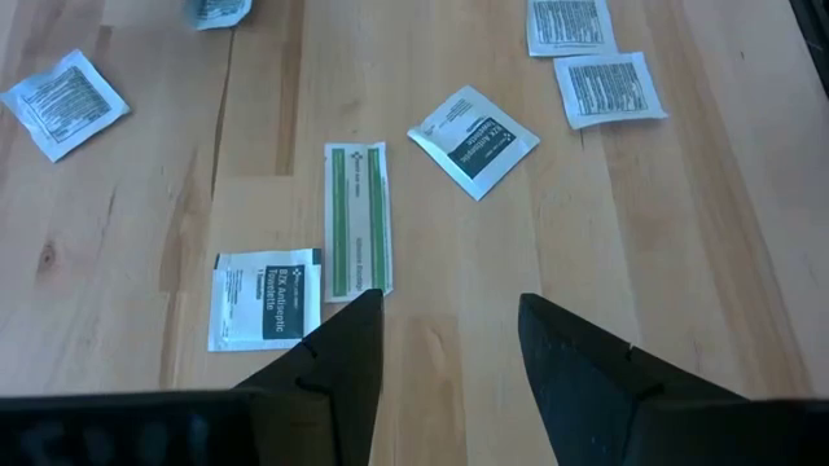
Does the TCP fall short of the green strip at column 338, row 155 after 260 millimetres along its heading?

no

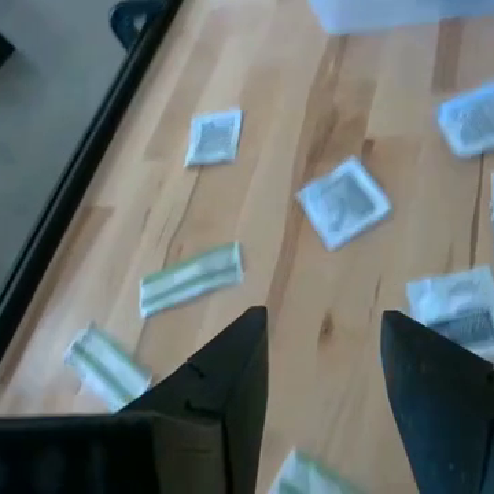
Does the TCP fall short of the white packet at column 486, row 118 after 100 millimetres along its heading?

yes

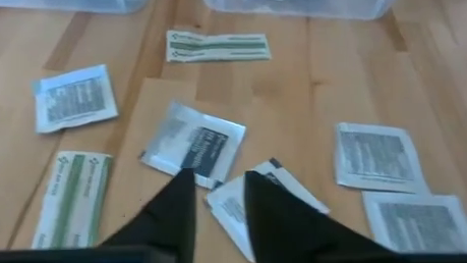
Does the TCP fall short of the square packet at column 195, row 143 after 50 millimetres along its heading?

yes

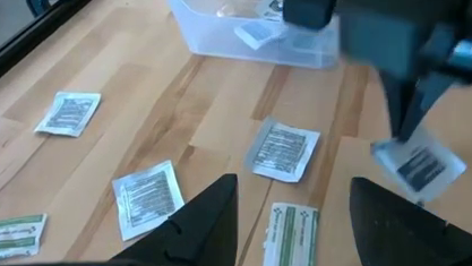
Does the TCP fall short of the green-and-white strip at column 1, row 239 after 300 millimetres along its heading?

no

